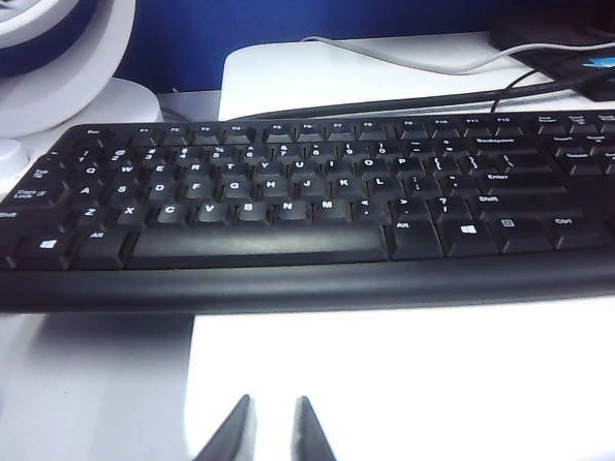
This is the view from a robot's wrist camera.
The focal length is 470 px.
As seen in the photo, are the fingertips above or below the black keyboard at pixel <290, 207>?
Below.
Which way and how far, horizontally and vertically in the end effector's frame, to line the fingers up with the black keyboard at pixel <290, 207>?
0.6 cm left, 2.2 cm down.
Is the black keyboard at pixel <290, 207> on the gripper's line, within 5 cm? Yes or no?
Yes.
